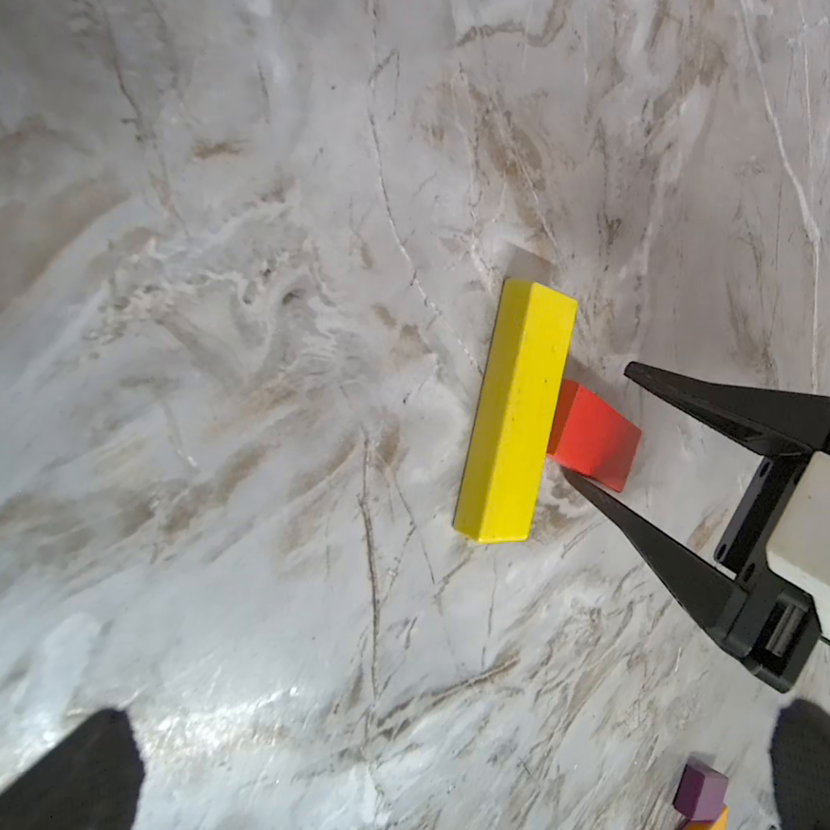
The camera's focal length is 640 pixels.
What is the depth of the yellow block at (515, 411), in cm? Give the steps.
Actual span ≈ 8.9 cm
Opposite edges: (489, 542), (542, 286)
Apparent span = √((542 - 489)² + (542 - 286)²) = 261 px
Depth = focal length · actual span / apparent span = 640 · 8.9 / 261 = 21.8 cm
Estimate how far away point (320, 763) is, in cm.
21.2
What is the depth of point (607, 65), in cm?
25.8
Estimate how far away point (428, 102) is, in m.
0.198
